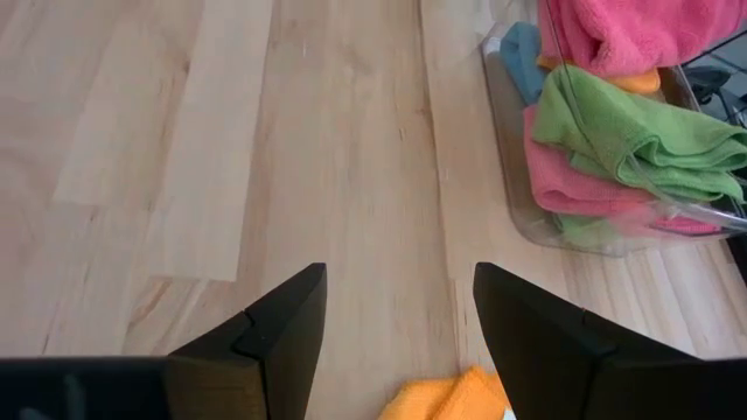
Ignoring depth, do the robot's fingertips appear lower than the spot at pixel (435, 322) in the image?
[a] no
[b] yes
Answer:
a
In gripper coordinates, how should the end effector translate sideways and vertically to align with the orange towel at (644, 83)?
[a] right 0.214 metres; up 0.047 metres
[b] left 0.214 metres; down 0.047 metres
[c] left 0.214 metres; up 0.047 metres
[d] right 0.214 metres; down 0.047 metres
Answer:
a
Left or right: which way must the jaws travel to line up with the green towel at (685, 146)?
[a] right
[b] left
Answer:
a
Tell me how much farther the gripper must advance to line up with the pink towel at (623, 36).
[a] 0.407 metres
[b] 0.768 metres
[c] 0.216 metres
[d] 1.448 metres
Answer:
c
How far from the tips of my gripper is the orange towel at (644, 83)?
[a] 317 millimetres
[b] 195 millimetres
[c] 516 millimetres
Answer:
a
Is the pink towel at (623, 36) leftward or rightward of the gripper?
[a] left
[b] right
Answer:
b
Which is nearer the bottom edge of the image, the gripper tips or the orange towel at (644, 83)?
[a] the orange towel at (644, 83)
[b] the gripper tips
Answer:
b
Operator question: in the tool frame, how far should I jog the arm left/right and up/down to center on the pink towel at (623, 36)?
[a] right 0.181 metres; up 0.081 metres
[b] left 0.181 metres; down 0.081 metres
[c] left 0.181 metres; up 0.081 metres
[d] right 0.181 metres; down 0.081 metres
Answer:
a
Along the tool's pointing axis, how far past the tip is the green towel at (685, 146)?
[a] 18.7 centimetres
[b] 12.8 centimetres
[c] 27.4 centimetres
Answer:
a
